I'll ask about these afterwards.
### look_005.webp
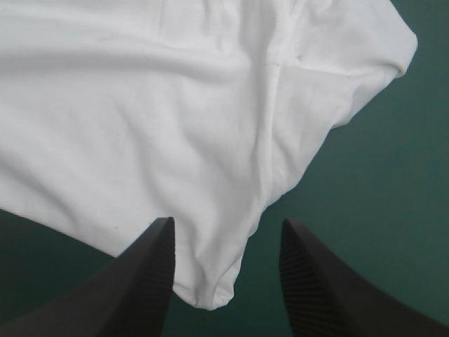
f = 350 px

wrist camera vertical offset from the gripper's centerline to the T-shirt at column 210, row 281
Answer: 11.2 centimetres down
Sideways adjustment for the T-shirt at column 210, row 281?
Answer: 1.2 centimetres left
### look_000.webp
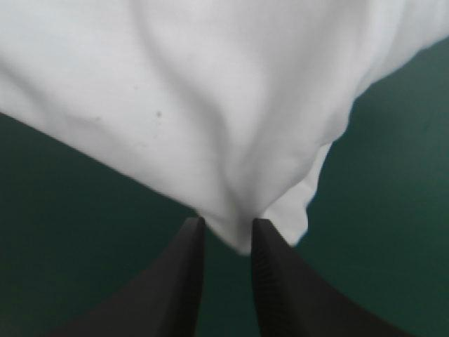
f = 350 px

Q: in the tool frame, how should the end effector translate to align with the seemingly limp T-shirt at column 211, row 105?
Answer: 0.7 centimetres left; 3.8 centimetres up
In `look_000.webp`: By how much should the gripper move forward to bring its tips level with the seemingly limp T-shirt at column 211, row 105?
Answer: around 5.1 centimetres
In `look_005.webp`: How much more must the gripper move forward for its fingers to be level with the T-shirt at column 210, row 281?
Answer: around 11.0 centimetres
